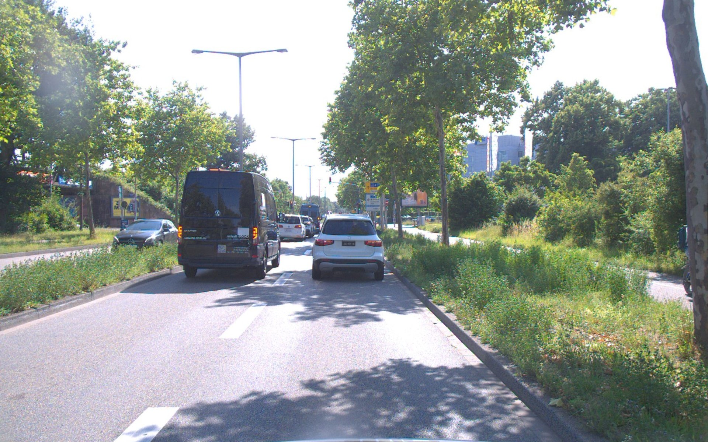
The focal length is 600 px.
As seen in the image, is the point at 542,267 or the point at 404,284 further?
the point at 404,284

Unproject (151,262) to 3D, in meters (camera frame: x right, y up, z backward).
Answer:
(-5.16, -1.08, -14.77)

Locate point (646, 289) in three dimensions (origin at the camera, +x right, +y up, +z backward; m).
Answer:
(5.15, -1.24, -10.69)

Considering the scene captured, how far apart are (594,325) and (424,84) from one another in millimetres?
12913

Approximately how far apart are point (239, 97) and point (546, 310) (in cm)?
2673

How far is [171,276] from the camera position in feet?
50.3

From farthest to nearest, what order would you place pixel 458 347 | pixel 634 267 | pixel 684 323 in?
pixel 634 267 > pixel 458 347 > pixel 684 323

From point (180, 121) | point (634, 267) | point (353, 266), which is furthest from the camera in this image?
point (180, 121)

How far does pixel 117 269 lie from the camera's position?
1253 centimetres

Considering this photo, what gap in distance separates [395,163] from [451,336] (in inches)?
1044

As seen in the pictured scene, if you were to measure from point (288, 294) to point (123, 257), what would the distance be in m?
4.27

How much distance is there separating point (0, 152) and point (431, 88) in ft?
130

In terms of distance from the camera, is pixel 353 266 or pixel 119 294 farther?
pixel 353 266

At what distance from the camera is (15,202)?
44.5m

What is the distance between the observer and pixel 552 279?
11.7m

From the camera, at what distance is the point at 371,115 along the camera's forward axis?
32.3 meters

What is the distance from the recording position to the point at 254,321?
888cm

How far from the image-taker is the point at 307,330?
8.24 metres

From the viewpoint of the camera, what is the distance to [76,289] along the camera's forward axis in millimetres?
10313

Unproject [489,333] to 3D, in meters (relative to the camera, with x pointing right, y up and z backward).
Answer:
(1.53, -1.30, -6.98)

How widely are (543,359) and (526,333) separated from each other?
1.07 m

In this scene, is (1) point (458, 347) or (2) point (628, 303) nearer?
(1) point (458, 347)

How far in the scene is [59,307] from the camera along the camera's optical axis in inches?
371
